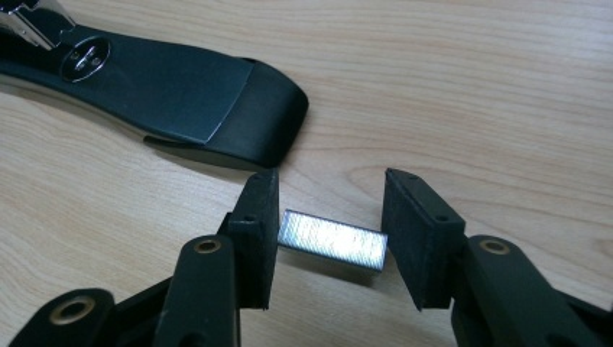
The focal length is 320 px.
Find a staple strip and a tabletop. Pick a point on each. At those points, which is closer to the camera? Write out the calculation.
Staple strip: at (331, 240), depth ~ 8.7 cm
Tabletop: at (469, 87), depth ~ 13.8 cm
Compare the depths: 8.7 < 13.8
Answer: staple strip
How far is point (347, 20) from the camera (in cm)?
16.3
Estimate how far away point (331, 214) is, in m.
0.122
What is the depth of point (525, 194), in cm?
11.6
